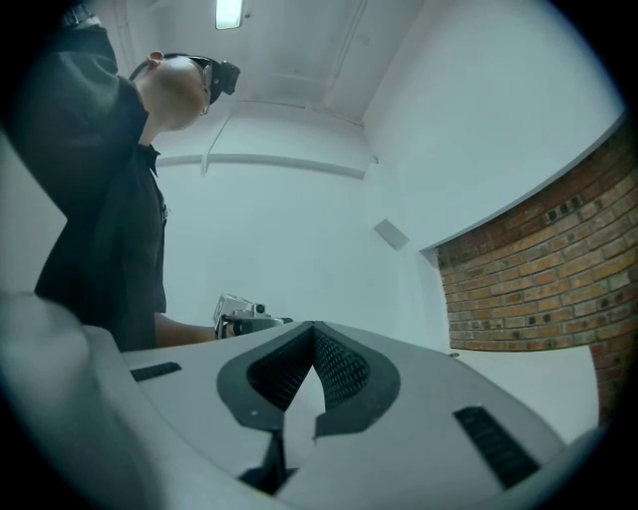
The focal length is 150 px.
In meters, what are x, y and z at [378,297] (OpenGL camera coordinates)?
(0.366, -0.280, -0.854)

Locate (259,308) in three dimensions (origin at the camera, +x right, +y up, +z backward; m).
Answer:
(-0.118, -0.117, -0.286)

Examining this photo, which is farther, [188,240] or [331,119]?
[331,119]

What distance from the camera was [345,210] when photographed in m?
1.024

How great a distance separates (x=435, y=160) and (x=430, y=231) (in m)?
0.433

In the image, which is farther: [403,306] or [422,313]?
[403,306]

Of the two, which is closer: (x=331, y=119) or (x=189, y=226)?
(x=189, y=226)

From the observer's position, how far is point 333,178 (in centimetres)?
111.5

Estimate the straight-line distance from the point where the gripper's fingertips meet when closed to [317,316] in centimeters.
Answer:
68.2

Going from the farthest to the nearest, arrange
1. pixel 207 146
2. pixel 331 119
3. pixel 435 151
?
pixel 331 119 > pixel 207 146 > pixel 435 151

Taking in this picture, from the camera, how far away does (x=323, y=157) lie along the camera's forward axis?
3.567 ft

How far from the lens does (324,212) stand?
970 mm

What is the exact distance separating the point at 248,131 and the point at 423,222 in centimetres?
151.6

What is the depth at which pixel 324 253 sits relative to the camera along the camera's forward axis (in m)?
0.865

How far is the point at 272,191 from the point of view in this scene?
3.048 ft

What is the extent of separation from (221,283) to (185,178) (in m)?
0.824

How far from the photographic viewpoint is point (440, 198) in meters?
0.691

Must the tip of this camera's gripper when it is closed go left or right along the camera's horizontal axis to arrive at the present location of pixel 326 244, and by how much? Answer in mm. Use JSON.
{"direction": "right", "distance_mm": 59}

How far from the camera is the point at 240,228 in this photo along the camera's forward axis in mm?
787

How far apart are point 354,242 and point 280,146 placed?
93.2 centimetres

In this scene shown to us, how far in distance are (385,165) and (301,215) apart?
2.728ft

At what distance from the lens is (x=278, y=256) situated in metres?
0.788

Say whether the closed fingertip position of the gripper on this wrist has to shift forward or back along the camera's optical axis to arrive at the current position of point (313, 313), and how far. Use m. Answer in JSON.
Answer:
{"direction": "forward", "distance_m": 0.624}

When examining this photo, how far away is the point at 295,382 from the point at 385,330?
90.4 centimetres

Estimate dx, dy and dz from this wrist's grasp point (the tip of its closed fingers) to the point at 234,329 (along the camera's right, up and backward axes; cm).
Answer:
(-13.1, -7.7, -10.9)

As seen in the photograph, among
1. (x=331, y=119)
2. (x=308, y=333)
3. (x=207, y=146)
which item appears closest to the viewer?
(x=308, y=333)

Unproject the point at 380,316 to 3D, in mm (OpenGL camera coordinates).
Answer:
(370, -386, -813)
